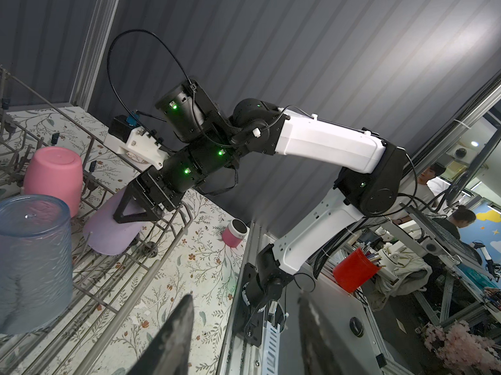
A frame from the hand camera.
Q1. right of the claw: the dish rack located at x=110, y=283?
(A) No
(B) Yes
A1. A

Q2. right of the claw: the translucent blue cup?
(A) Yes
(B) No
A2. B

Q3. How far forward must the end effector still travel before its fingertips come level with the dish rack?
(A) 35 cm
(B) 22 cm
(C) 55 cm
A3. B

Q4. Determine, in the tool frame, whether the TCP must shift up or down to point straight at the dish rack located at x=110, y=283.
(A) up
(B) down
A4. B

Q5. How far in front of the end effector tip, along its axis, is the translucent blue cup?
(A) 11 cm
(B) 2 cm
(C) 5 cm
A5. A

